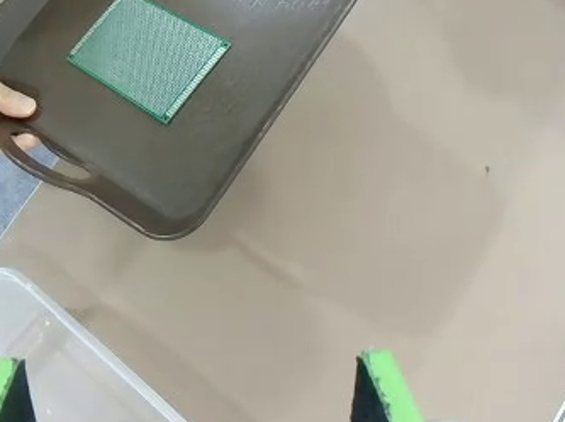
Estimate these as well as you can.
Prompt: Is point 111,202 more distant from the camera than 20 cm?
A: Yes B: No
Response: A

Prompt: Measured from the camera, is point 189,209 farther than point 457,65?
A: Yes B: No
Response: B

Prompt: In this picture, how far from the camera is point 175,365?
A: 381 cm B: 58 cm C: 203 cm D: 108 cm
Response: B

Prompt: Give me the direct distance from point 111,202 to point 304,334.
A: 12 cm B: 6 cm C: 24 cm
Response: C

